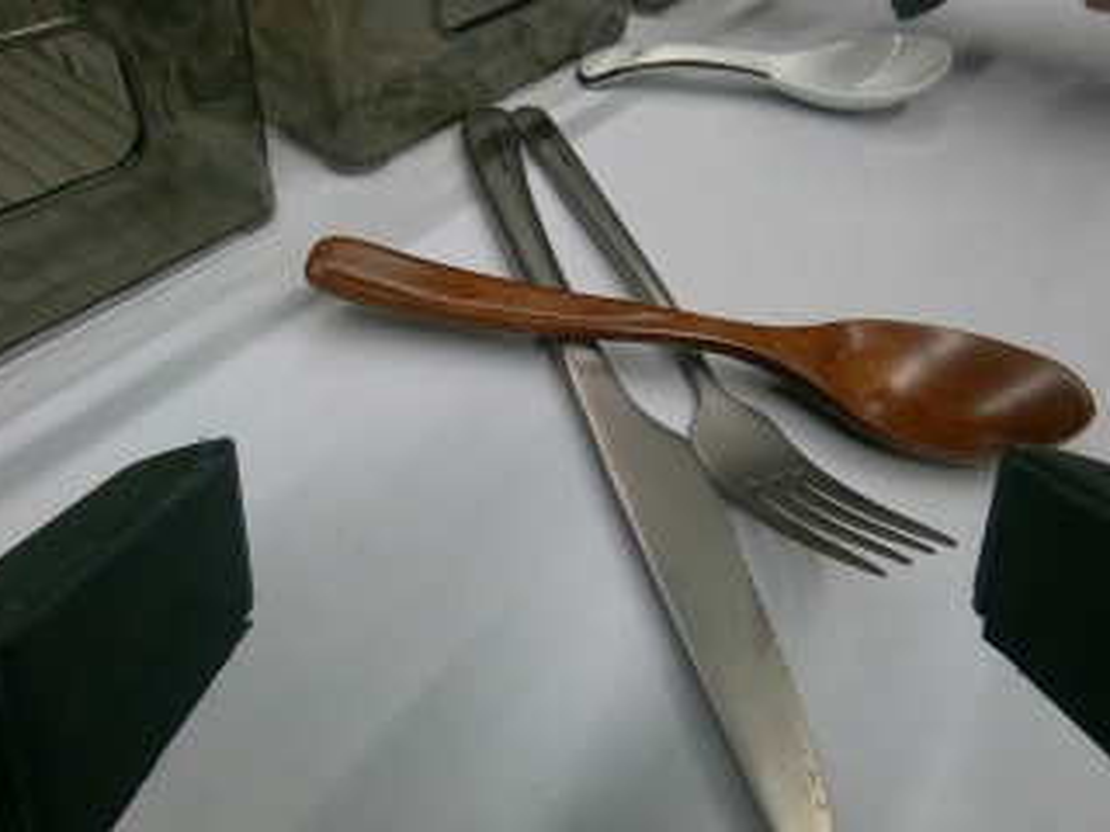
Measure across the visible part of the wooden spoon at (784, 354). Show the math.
True size: about 18.0 cm
Endpoints: (324, 239), (1084, 429)
Apparent size = sqrt((1084 - 324)^2 + (429 - 239)^2) = 783 px
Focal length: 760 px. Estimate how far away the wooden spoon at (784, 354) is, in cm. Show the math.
Depth = focal length * true size / apparent size = 760 * 18.0 / 783 = 17.5 cm
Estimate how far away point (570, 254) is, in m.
0.21
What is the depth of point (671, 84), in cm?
28.5
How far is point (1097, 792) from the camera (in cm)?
13.2
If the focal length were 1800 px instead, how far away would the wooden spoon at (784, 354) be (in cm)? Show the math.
Depth = focal length * true size / apparent size = 1800 * 18.0 / 783 = 41.4 cm
